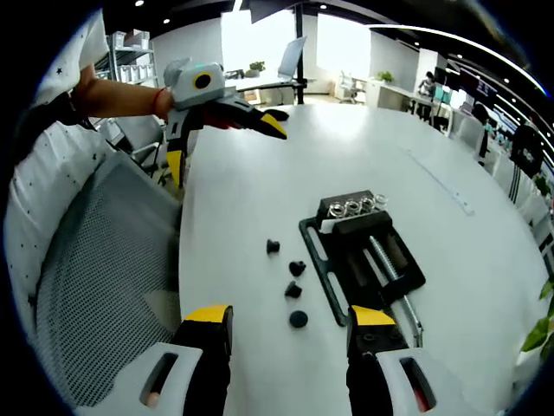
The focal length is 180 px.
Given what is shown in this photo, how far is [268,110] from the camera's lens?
1.775 ft

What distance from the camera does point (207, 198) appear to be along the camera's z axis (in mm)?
299

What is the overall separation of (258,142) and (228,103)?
23.0 cm

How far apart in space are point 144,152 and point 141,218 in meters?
1.402

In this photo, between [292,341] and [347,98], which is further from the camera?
[347,98]

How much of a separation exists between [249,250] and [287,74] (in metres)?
0.873

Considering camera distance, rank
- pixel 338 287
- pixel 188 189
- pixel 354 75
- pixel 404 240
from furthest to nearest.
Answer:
pixel 354 75
pixel 188 189
pixel 404 240
pixel 338 287

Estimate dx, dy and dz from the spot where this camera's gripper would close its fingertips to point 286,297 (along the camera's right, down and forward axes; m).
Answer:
(-0.004, 0.022, 0.068)

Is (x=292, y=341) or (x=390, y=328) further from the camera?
(x=292, y=341)

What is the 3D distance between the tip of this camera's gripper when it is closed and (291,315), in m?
0.056

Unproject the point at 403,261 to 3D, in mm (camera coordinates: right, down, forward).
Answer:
(145, 48, 189)

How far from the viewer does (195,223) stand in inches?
10.40

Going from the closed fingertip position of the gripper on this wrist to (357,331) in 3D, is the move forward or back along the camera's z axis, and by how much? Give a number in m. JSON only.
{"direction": "back", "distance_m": 0.051}

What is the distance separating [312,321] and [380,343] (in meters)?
0.126

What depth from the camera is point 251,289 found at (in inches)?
7.85

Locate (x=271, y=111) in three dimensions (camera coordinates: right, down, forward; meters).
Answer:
(-0.048, -0.372, 0.538)

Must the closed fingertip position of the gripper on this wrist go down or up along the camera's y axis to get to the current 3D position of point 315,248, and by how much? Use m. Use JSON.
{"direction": "up", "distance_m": 0.028}

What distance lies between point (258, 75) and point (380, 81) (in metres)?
2.682

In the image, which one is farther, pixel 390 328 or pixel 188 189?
pixel 188 189

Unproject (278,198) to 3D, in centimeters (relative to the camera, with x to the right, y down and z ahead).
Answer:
(-1.2, -3.9, 29.6)

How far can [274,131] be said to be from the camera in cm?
24.4

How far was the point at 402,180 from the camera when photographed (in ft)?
1.104

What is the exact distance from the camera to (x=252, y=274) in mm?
212

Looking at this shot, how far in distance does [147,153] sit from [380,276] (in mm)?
1726

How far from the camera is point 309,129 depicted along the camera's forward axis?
0.491m

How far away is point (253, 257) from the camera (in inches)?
8.92

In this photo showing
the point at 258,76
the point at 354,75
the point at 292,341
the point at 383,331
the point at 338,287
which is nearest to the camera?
the point at 383,331
